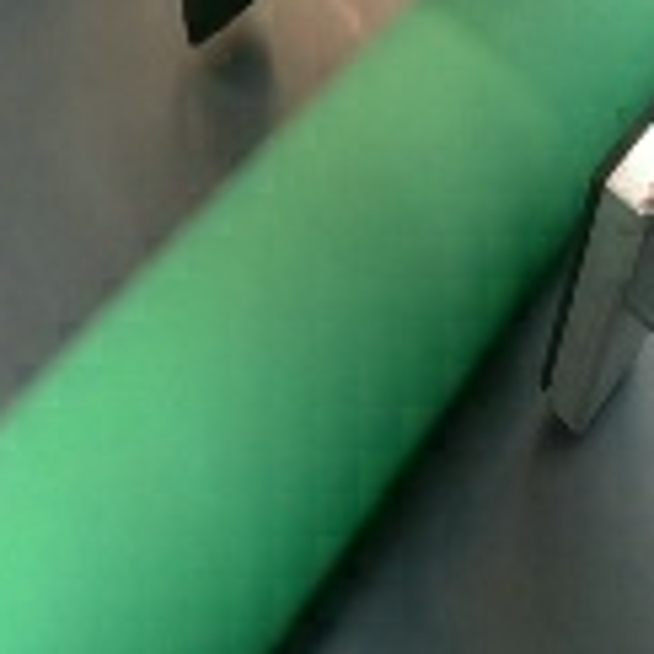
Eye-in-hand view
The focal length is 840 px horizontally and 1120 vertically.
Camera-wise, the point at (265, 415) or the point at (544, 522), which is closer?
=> The point at (265, 415)
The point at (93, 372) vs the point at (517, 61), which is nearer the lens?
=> The point at (93, 372)
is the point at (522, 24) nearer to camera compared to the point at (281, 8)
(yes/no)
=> Yes
